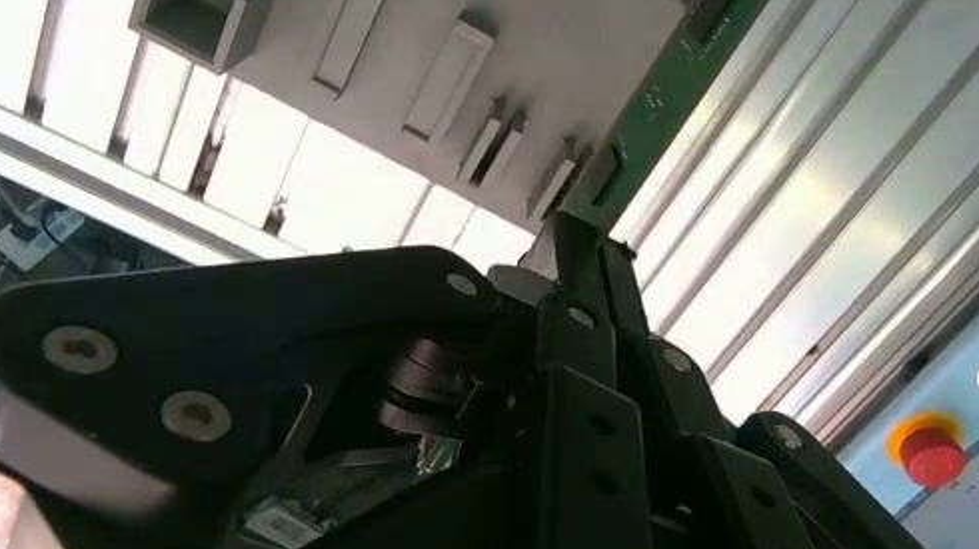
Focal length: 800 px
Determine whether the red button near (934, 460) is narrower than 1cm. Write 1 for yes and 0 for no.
0
